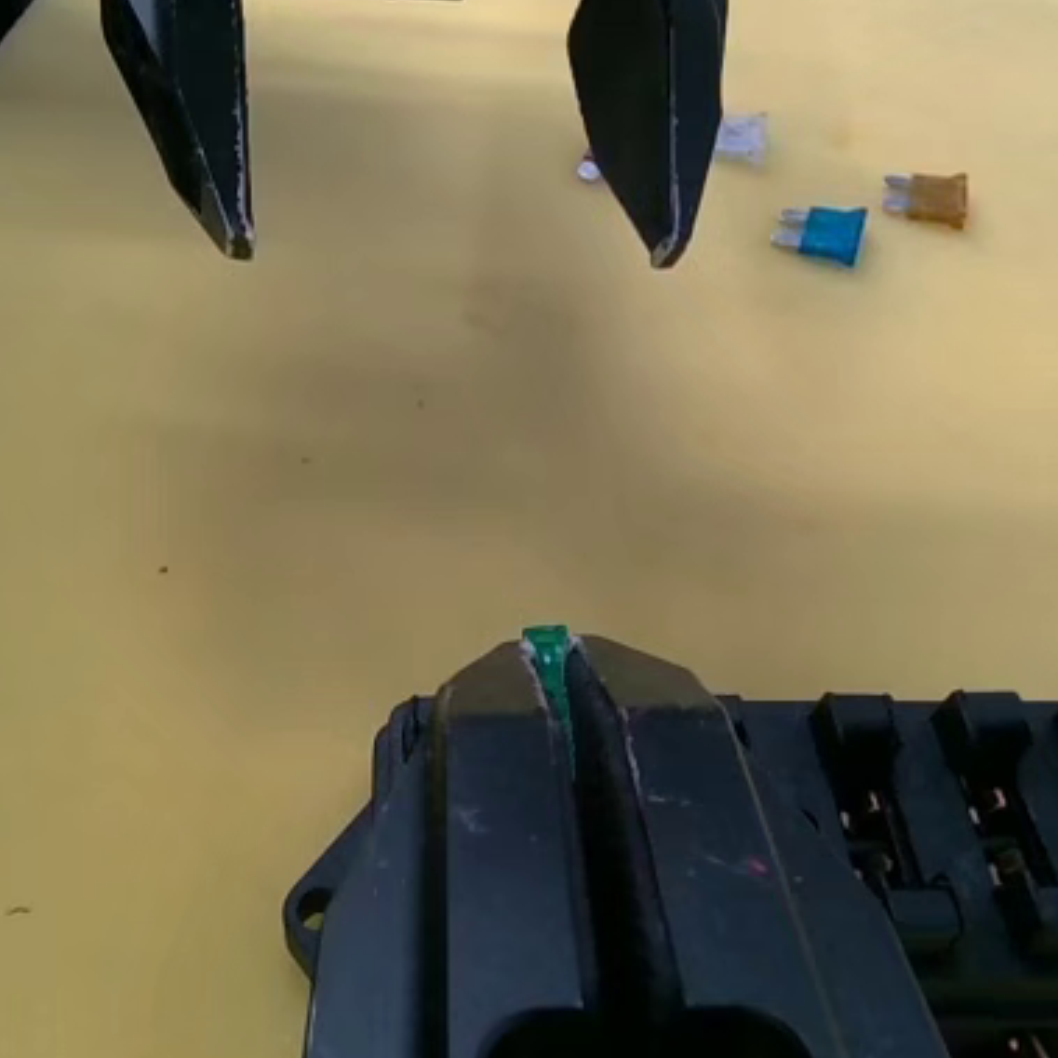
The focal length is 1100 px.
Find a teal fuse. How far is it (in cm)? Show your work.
Position in the image: (827, 235)
Opposite edges: (781, 222), (860, 239)
Size in the image = √((860 - 781)² + (239 - 222)²) = 81 px
Actual size ≈ 1.9 cm
Depth = focal length · actual size / size in the image = 1100 · 1.9 / 81 = 25.8 cm
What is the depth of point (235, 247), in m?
0.140
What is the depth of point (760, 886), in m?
0.064
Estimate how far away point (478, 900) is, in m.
0.063
